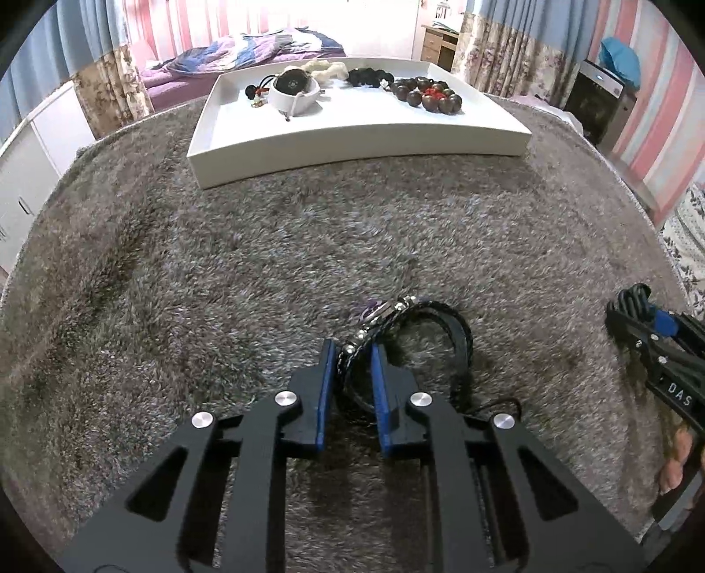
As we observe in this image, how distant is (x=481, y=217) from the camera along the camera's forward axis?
0.183 metres

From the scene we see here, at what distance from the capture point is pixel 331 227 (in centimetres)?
16.8

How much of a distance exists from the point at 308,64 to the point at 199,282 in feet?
1.100

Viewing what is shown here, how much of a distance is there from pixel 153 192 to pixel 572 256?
1.186 ft

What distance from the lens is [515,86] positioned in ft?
3.852

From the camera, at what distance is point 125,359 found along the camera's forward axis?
11.2 centimetres

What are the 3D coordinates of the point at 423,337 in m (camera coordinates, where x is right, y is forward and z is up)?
(0.036, 0.133, -0.029)

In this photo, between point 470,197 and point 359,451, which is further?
point 470,197

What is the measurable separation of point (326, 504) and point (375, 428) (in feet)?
0.142

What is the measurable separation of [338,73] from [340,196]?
0.745ft

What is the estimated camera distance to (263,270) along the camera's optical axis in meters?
0.149

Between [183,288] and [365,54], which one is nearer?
[183,288]

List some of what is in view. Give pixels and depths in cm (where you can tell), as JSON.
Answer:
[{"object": "white bangle", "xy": [294, 94]}, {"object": "white tray", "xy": [352, 145], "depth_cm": 19.3}, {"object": "grey shaggy rug", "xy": [264, 247], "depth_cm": 15.7}, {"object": "black braided bracelet", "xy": [422, 321]}]

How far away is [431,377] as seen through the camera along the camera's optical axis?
12.2cm

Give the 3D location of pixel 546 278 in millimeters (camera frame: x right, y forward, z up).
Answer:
(138, 158, 2)

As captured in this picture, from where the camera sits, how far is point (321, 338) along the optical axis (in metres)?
0.130

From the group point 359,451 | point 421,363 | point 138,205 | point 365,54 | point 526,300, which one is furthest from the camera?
point 365,54

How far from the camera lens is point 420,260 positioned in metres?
0.158
